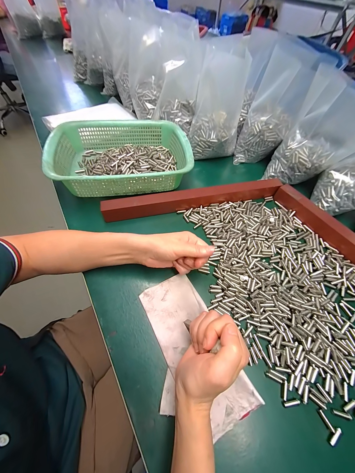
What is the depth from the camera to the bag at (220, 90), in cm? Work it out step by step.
Edge pixels: (230, 35), (207, 159)
Real size parallel to the image plane: about 31.3 cm
Apparent size = sqrt((230 - 207)^2 + (159 - 35)^2) = 126 px
Focal length: about 180 px
Distance = focal length * real size / apparent size = 180 * 31.3 / 126 = 44.7 cm
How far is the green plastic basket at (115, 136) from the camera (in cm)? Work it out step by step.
Edge pixels: (42, 159), (194, 159)
Real size parallel to the image plane: about 36.0 cm
Apparent size = 194 - 42 = 152 px
Distance = focal length * real size / apparent size = 180 * 36.0 / 152 = 42.6 cm
